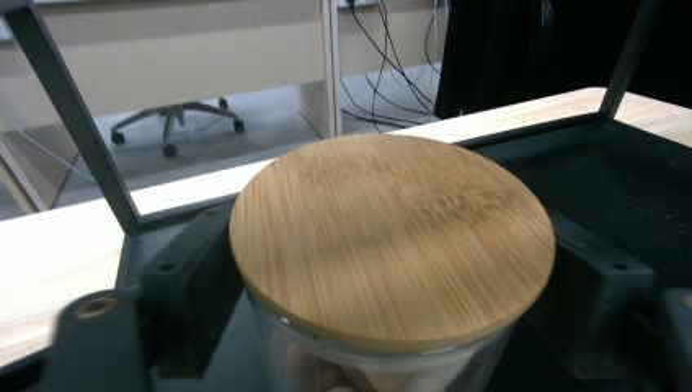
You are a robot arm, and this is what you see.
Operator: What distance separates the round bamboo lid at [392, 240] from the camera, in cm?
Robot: Roughly 5.9 cm
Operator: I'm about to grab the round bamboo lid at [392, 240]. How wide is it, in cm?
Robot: Roughly 5.4 cm
